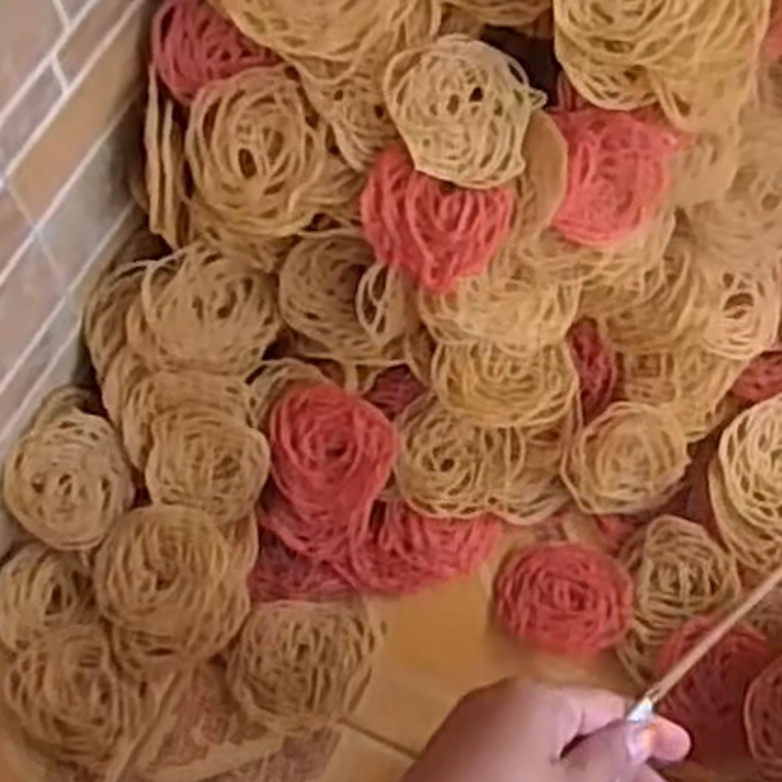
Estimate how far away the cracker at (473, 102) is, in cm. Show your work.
Edge pixels: (383, 101), (544, 101)
True span ≈ 6.3 cm
Apparent span = 544 − 383 = 161 px
Focal length ≈ 1200 px
Depth = focal length × true span ÷ apparent span = 1200 × 6.3 ÷ 161 = 47.0 cm
